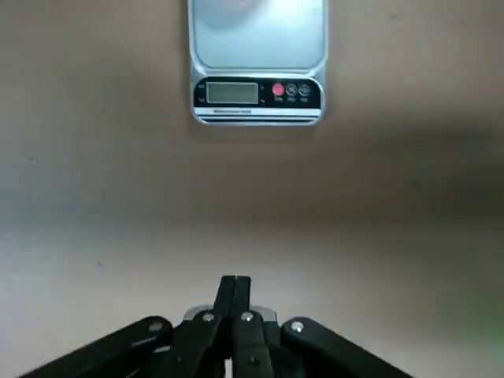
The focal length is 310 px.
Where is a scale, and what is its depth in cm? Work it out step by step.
Position in the image: (260, 50)
Opposite edges: (191, 63), (325, 63)
Apparent span = 325 - 191 = 134 px
Actual span ≈ 14.1 cm
Depth = focal length × actual span / apparent span = 310 × 14.1 / 134 = 32.6 cm
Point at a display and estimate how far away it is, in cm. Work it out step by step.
Position in the image: (219, 92)
Opposite edges: (207, 92), (257, 92)
Apparent span = 257 - 207 = 50 px
Actual span ≈ 5.5 cm
Depth = focal length × actual span / apparent span = 310 × 5.5 / 50 = 34.1 cm
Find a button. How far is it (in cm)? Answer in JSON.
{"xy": [305, 90], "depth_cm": 34.0}
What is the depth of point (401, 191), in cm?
38.6
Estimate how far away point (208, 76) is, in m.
0.328
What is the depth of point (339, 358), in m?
0.087
